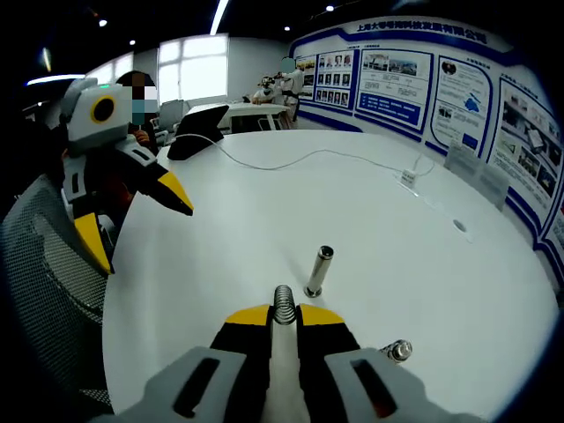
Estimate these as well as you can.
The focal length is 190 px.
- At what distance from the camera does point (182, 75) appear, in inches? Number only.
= 108.7
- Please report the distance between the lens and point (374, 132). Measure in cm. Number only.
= 218.9
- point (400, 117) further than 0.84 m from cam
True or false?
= True
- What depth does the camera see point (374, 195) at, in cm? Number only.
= 32.2
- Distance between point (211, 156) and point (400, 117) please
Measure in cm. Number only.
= 231.8
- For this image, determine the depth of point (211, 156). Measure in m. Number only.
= 0.431
